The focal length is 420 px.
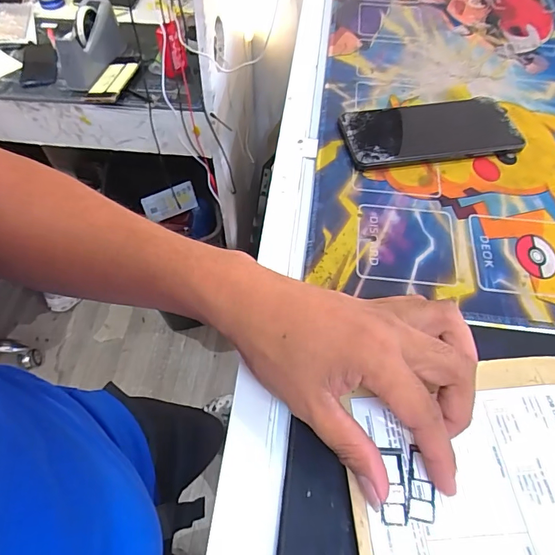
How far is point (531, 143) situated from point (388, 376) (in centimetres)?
30.7

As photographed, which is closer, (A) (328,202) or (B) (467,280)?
(B) (467,280)

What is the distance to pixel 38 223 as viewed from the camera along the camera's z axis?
10.83 inches

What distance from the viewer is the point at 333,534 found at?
0.233 metres

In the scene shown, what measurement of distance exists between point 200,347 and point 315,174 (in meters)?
1.127

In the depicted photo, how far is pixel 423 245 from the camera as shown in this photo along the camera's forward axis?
0.336 m

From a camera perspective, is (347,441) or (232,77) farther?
(232,77)

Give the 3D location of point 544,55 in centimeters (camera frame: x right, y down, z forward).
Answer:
(29.7, -24.6, 46.8)

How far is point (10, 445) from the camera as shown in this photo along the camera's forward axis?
0.200m

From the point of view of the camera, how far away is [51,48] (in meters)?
0.999

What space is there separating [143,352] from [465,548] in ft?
4.295

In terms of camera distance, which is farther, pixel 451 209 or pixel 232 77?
pixel 232 77

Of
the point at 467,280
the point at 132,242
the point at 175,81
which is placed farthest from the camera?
the point at 175,81

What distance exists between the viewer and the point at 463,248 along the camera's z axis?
13.12 inches

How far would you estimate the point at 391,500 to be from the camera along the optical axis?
0.768 feet

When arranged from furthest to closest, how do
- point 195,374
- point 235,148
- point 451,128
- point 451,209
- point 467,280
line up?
point 195,374
point 235,148
point 451,128
point 451,209
point 467,280

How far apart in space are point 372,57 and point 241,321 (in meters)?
0.377

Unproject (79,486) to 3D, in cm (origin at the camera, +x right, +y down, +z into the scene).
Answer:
(-11.6, 12.2, 24.6)

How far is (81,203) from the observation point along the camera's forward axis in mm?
287

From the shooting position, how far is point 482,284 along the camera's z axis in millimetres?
316

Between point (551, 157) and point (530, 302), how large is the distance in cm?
16.3

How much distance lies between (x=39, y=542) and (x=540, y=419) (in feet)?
0.913

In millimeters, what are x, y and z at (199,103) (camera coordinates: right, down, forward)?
(-160, -359, 867)
